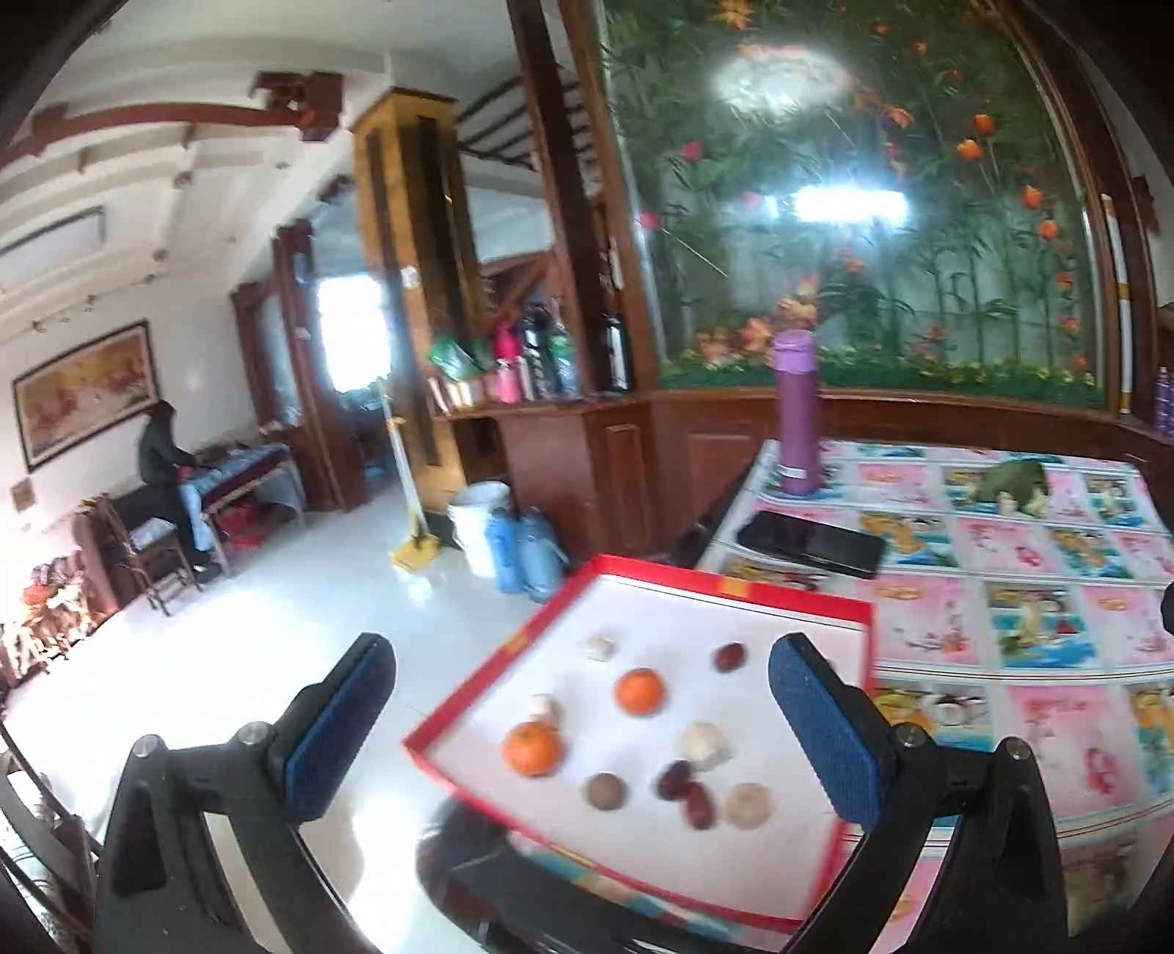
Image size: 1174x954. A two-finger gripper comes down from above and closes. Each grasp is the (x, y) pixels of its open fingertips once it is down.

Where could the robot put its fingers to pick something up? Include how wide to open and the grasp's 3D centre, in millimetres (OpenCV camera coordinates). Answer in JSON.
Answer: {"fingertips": [[734, 775], [762, 840]], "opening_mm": 50, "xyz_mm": [96, 173, 205]}

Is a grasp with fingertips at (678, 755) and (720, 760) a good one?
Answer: No

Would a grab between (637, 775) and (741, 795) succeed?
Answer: No

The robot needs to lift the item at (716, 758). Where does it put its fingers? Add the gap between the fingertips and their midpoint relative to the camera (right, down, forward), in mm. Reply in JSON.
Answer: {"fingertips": [[640, 792], [740, 760]], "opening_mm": 65, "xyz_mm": [66, 163, 230]}

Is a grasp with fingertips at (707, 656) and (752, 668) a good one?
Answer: Yes

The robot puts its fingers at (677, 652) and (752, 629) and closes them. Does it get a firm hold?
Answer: No

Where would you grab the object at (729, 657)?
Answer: [[688, 674], [768, 650]]

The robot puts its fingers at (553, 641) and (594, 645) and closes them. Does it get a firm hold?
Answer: No

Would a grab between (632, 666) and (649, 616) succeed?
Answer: No

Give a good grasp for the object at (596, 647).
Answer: [[581, 677], [616, 632]]

